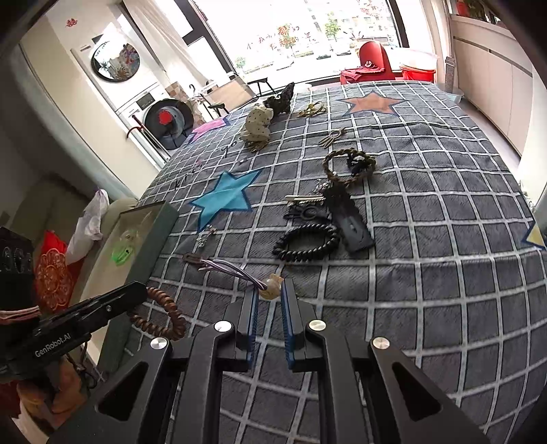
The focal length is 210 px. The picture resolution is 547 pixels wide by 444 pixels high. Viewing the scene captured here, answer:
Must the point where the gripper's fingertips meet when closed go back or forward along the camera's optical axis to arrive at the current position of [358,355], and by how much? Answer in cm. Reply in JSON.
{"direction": "back", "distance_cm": 6.5}

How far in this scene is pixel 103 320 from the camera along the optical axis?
11.0cm

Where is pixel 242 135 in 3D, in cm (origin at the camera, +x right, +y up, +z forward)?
(-4.8, 19.0, 37.4)

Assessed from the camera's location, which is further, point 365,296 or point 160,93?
point 160,93

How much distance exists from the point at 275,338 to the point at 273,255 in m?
0.083

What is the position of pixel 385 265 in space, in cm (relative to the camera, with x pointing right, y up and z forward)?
(10.1, -2.7, 15.9)

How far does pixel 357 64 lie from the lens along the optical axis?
135.8 centimetres

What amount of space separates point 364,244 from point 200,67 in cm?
227.6

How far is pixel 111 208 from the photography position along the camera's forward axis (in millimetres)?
670

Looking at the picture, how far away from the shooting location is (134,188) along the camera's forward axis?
3.508ft

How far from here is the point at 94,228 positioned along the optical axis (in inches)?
21.89

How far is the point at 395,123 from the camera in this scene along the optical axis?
0.257m

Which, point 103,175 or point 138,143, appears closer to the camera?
point 103,175

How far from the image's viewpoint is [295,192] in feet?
0.832

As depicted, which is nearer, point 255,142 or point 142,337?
point 142,337

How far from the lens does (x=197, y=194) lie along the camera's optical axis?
35.1 centimetres

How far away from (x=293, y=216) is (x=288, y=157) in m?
0.122

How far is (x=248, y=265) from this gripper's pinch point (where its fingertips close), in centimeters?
9.1

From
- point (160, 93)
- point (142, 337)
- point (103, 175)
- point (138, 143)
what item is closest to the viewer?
point (142, 337)

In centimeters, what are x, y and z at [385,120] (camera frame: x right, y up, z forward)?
(19.4, 18.7, 27.0)

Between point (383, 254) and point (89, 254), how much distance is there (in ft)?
3.372

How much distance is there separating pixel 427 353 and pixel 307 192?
0.695 ft

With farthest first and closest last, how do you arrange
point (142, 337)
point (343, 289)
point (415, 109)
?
point (415, 109)
point (142, 337)
point (343, 289)

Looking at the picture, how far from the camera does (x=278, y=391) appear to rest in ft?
0.435

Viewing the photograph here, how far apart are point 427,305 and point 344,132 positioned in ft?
0.895

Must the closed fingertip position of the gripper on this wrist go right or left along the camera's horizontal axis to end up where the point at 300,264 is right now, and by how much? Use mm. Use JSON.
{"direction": "right", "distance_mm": 30}

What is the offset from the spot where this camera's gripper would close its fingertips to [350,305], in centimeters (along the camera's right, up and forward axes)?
(6.5, -2.2, 2.4)
